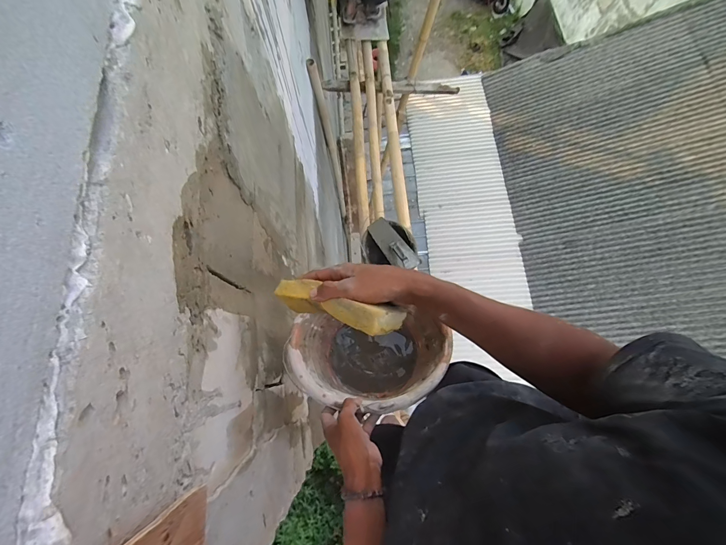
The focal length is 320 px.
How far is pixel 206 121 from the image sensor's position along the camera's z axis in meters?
0.430

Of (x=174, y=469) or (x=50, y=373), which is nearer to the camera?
(x=50, y=373)

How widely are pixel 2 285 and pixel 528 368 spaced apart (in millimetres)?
461

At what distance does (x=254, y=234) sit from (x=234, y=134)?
0.577 feet

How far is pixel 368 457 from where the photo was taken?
44.5 cm

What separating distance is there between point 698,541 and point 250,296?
0.541 metres

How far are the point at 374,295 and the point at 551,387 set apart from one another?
24.0 centimetres

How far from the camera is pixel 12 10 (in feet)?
0.586

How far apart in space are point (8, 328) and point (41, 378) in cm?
3.5

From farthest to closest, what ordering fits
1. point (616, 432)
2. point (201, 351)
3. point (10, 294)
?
point (201, 351), point (616, 432), point (10, 294)

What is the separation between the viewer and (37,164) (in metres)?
0.185

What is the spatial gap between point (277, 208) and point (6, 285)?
2.128 feet

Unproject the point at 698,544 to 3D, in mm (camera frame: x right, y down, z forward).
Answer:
(158, 128, 150)

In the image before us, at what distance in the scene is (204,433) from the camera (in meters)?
0.357

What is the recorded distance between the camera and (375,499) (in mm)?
420

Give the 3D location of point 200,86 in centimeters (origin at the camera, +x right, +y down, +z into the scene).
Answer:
(-21.2, -24.3, 41.6)

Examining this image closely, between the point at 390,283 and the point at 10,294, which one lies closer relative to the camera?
the point at 10,294

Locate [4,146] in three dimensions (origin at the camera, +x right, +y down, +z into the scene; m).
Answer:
(-0.190, -0.067, 0.169)

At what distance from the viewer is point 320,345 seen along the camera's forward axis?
0.681 meters

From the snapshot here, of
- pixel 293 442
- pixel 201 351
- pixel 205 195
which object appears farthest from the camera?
pixel 293 442

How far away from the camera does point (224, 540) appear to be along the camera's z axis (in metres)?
0.362

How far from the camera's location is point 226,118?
0.501 meters

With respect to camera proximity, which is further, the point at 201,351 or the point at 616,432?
the point at 201,351
